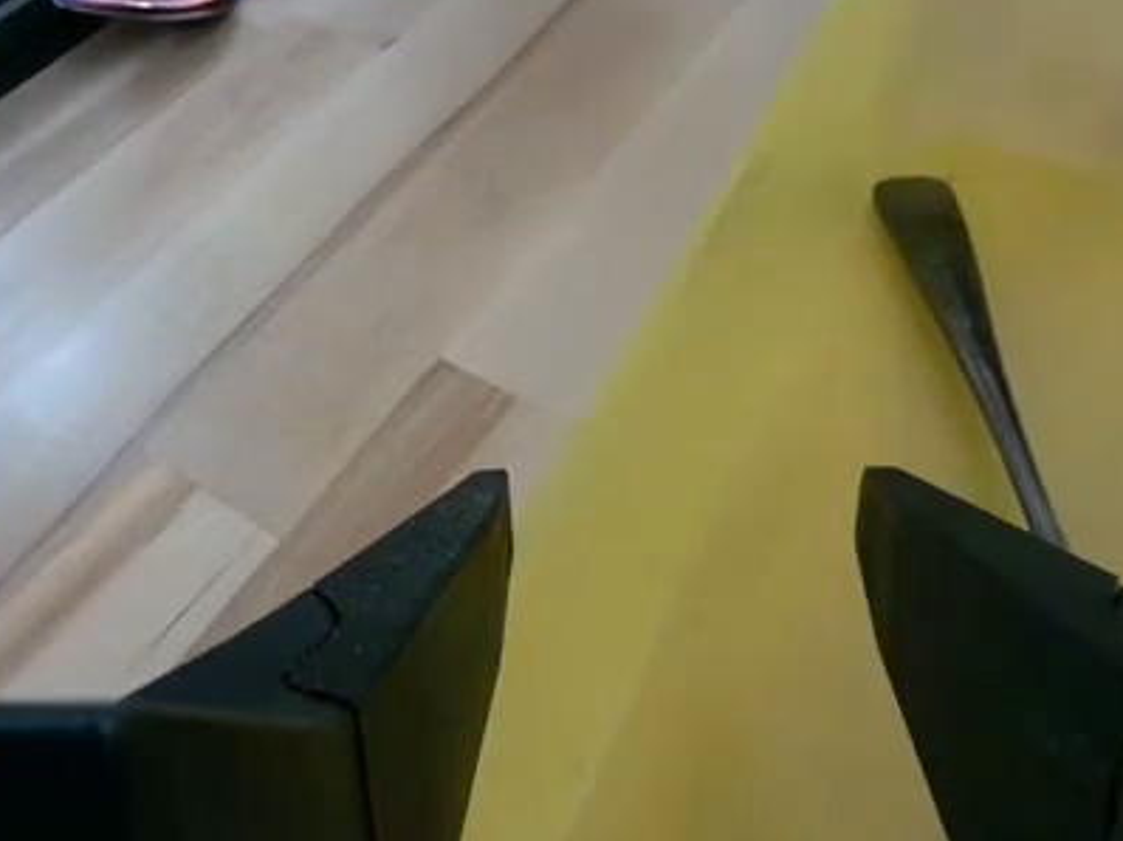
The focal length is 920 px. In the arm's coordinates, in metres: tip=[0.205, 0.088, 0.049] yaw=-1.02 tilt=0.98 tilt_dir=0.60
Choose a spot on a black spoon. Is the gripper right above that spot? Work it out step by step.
Black spoon: at (918, 207)
Where the gripper would land: (689, 677)
Gap right in the picture ≈ 0.061 m
Gap up in the picture ≈ 0.111 m
Picture right, in the arm's axes = (cos(yaw), sin(yaw)) = (cos(-1.02), sin(-1.02)) = (0.523, -0.852)
Picture up, in the arm's axes = (-sin(yaw), cos(yaw)) = (0.852, 0.523)
Move = gap right × picture right + gap up × picture up = 0.061 × (0.523, -0.852) + 0.111 × (0.852, 0.523) = (0.126, 0.006) m
New position = tip + move = (0.205, 0.088) + (0.126, 0.006) = (0.331, 0.094) m
Length of the move = √(0.126² + 0.006²) = 0.126 m
Lined up (within 0.02 m)? 0.126 ≥ 0.02, so no
